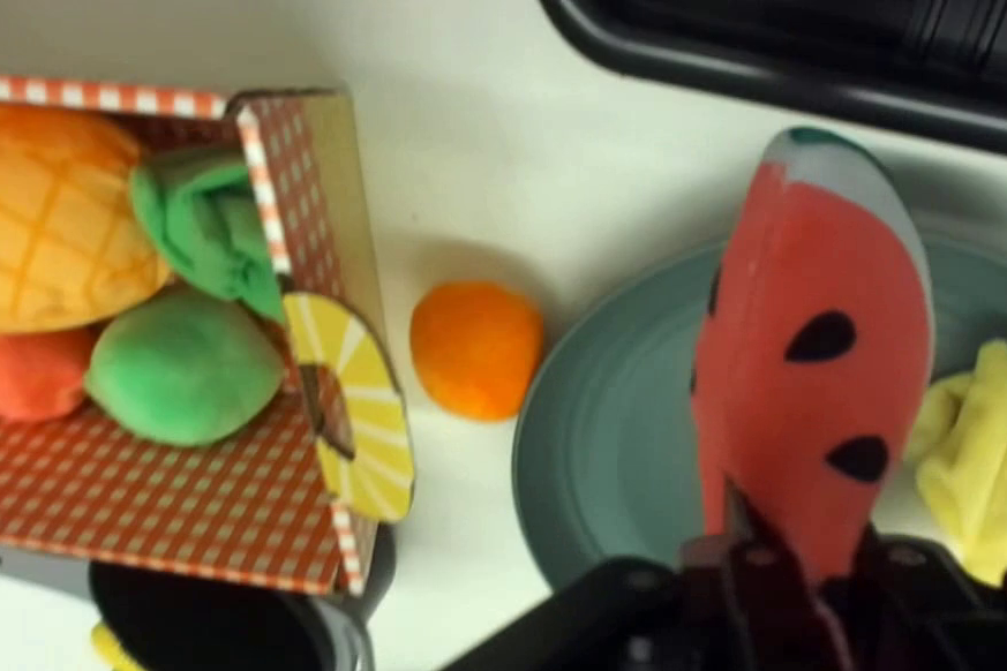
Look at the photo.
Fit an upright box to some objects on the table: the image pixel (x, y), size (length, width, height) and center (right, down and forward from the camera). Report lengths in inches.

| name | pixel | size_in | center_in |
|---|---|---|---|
| small orange toy | [475, 346] | [1.9, 1.7, 1.8] | [-0.3, 0.0, 13.0] |

